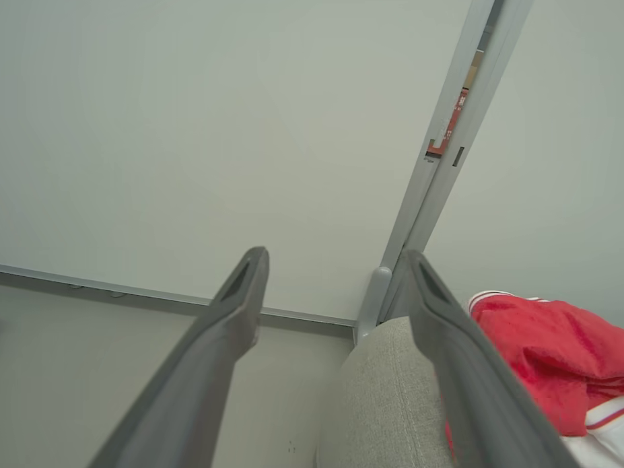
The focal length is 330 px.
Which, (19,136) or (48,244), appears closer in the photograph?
(19,136)

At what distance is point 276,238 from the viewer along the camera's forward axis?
2.131 ft

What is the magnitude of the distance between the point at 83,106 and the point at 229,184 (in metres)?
0.26

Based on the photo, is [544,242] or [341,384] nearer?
[341,384]

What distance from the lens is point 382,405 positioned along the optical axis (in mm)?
332

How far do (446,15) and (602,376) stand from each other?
482 mm

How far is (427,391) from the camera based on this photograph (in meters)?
0.32

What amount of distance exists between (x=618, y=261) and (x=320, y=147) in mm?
676

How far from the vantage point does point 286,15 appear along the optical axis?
0.47 meters

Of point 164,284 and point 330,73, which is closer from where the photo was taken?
point 330,73

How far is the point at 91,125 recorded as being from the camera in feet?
1.79

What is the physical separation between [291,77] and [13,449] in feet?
2.33

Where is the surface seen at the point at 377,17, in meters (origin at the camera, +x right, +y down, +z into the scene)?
(0.095, -0.312, 0.465)

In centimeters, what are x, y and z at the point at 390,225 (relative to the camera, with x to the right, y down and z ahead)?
(15.2, -1.7, 63.3)

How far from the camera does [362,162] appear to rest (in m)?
0.57

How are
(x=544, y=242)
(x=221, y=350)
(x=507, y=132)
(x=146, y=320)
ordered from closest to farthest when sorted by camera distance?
(x=221, y=350) < (x=507, y=132) < (x=544, y=242) < (x=146, y=320)

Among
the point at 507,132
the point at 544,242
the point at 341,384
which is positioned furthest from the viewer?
the point at 544,242

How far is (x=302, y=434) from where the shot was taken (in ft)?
1.95

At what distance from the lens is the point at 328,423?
0.44 meters

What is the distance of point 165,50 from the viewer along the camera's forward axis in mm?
489

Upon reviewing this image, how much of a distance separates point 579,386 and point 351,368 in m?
0.25

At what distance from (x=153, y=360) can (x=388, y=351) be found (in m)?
0.50

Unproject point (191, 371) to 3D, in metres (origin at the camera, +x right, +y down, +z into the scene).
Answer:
(-0.025, 0.028, 0.069)
